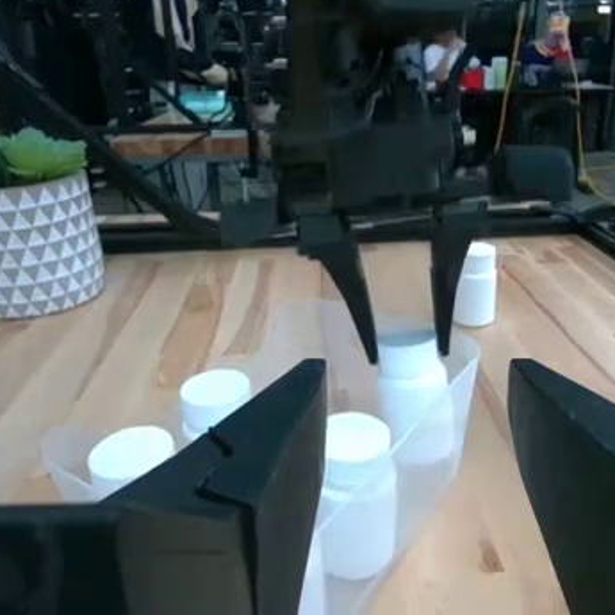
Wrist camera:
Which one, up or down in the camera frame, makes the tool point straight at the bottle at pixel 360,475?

The gripper should go down.

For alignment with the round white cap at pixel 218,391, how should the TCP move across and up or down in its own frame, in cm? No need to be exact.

You'd move 9 cm left and 9 cm down.

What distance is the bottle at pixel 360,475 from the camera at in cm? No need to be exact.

Close to 25 cm.

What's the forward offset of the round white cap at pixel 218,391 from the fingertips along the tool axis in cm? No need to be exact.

Roughly 16 cm.

